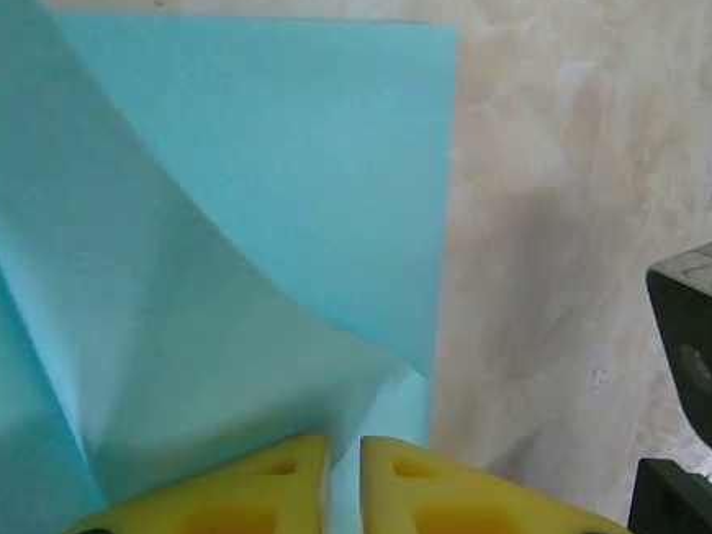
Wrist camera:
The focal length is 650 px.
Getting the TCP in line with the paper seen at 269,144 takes 0.010 m left and 0.046 m up.
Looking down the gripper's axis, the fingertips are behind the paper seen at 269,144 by 0.008 m.
